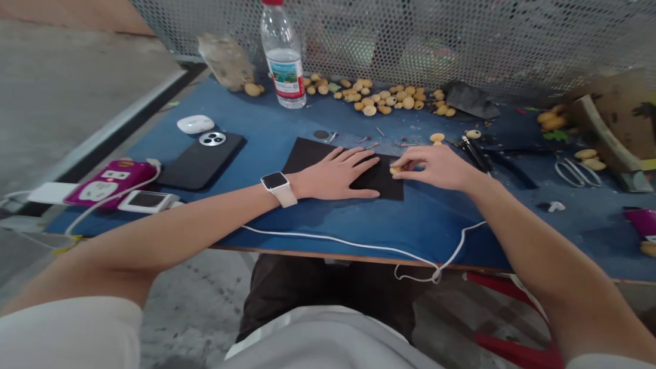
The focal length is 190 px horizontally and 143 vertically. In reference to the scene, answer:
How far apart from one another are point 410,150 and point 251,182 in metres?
0.284

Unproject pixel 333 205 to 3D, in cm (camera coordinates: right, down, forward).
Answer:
(0.9, 4.6, 31.4)

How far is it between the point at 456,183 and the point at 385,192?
11.2 cm

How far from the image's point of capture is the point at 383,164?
355 millimetres

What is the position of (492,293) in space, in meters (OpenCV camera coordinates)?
(0.894, 0.787, 0.925)

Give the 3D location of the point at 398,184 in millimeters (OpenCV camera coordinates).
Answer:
(132, 1, 337)

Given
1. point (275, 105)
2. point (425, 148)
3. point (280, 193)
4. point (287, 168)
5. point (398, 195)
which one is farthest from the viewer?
point (275, 105)

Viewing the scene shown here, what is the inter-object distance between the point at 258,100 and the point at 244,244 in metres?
0.435

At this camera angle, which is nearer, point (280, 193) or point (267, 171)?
point (280, 193)

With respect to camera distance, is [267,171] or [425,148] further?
[267,171]

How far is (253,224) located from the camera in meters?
0.295

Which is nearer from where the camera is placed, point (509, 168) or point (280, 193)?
point (280, 193)

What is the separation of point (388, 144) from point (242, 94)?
38.9cm

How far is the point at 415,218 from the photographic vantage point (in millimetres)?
301

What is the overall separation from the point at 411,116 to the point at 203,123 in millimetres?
464

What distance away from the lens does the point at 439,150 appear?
0.910 ft

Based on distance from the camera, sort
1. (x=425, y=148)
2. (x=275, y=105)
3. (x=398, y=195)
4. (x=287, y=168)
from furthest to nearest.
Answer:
(x=275, y=105) > (x=287, y=168) > (x=398, y=195) > (x=425, y=148)

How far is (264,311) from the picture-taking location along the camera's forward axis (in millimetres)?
430

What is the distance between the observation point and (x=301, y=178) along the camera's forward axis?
11.39 inches

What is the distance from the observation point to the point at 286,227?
29.3cm

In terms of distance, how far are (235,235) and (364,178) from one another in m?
0.238

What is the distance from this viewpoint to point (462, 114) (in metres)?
0.459

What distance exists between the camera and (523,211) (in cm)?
23.2
